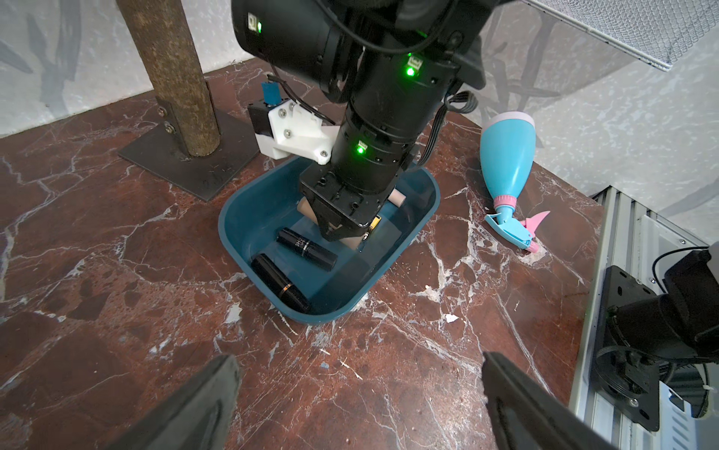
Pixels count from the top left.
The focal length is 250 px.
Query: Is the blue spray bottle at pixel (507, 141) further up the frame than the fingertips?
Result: Yes
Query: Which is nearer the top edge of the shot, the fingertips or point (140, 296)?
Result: Point (140, 296)
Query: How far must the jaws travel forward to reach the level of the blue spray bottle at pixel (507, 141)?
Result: 35.8 cm
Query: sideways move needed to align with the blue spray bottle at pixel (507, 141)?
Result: Right by 24.4 cm
